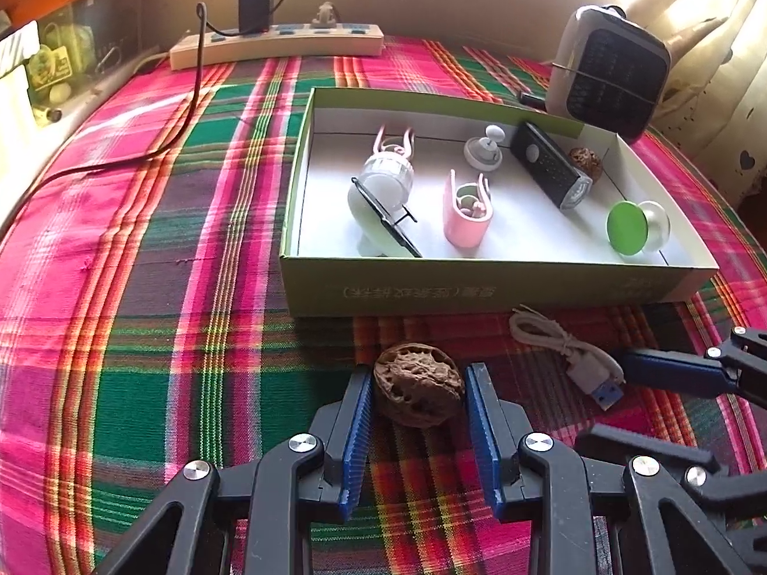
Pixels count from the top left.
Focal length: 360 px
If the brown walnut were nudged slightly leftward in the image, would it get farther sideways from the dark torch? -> yes
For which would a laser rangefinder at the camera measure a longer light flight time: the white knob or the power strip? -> the power strip
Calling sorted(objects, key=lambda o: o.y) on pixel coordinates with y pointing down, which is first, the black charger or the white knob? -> the black charger
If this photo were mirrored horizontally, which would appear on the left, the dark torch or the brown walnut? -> the dark torch
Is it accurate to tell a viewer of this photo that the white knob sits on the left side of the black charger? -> no
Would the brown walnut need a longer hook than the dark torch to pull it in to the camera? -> no
